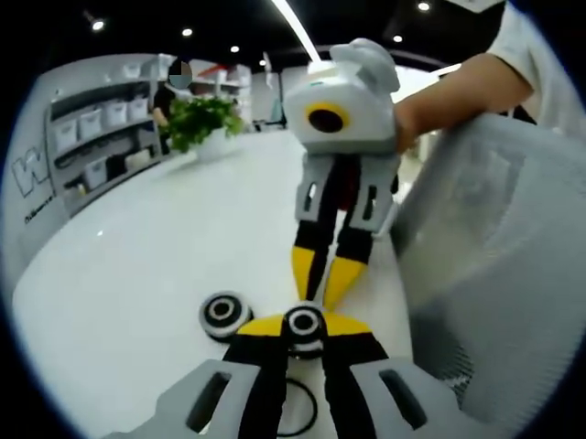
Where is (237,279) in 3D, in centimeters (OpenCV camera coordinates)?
(-6.2, 5.4, 18.2)

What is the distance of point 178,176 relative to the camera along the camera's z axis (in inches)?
23.06

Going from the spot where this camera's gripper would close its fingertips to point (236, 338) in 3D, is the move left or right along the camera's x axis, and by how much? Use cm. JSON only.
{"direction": "left", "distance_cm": 3.2}

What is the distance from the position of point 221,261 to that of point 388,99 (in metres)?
0.223

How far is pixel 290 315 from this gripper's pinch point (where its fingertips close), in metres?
0.015

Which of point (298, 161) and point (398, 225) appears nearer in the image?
point (398, 225)

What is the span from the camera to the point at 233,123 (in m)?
0.679

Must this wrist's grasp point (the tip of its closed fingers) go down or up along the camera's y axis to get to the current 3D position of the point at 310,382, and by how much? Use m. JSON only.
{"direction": "down", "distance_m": 0.045}

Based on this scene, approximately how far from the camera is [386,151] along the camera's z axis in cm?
12.7

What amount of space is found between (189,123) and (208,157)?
17.3 cm

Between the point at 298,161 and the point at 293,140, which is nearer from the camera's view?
the point at 298,161

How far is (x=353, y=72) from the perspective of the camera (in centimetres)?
8.9

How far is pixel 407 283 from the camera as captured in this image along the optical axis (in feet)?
0.609

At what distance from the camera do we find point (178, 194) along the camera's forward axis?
41.5 centimetres

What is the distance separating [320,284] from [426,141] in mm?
4605

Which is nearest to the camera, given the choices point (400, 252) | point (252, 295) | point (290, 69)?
point (252, 295)

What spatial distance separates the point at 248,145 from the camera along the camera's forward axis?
37.61 inches

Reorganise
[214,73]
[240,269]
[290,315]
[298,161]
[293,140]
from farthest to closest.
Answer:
[214,73] → [293,140] → [298,161] → [240,269] → [290,315]

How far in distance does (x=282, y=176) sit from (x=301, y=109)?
342 mm

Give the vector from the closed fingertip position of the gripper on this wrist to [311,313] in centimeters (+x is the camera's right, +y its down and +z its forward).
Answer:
(0.5, 0.3, 1.0)

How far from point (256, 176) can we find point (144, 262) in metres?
0.328

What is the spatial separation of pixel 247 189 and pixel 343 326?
346 millimetres

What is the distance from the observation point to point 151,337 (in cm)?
11.4

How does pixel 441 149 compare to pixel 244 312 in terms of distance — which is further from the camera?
pixel 441 149

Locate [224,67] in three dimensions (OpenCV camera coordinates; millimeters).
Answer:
(-1516, -3203, 2769)

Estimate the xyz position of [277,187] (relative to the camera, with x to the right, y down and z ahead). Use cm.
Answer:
(-4.3, -7.4, 38.4)

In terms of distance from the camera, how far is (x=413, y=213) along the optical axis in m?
0.219
